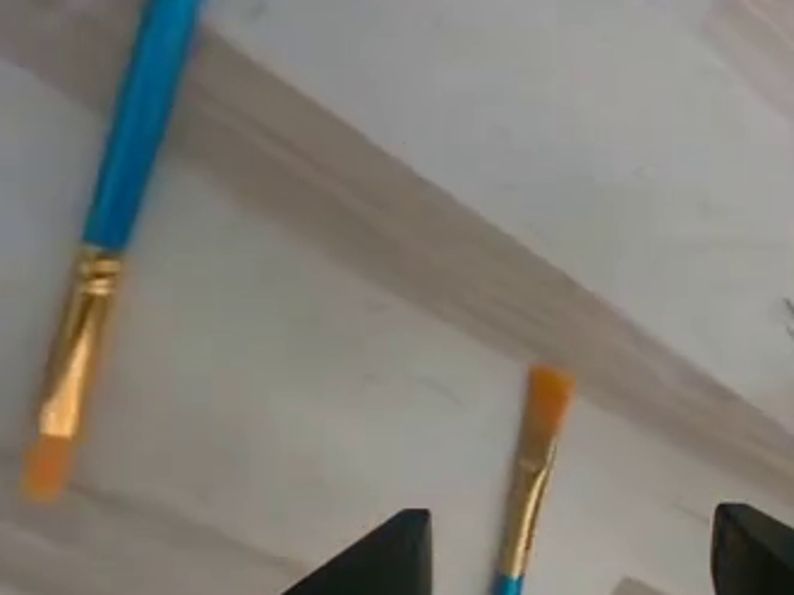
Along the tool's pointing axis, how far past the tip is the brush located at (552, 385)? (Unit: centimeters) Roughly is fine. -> Close to 4 centimeters.
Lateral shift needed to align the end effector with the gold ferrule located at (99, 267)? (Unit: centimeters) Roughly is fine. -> Maybe 7 centimeters to the left.
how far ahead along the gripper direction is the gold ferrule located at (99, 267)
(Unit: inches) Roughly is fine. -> About 1 inch along the axis.
